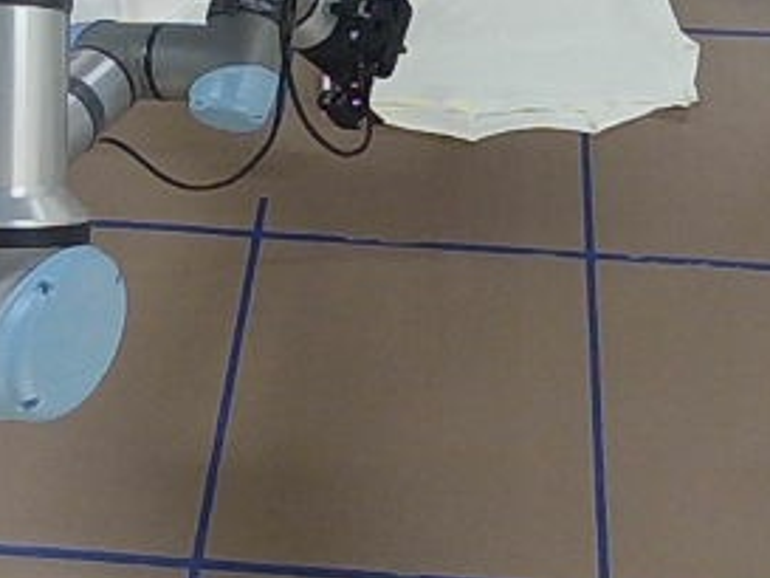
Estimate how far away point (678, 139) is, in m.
1.339
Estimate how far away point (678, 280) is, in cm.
121.5
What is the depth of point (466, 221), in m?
1.265
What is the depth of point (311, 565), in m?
1.020
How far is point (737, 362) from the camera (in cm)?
115.0
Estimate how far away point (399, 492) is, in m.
1.061
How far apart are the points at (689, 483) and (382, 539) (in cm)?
32.0
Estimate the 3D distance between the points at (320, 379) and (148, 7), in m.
0.601
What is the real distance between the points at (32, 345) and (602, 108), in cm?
90.9
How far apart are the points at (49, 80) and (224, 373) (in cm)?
53.8
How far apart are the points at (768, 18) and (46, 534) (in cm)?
115.5
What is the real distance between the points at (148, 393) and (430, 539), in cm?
34.4
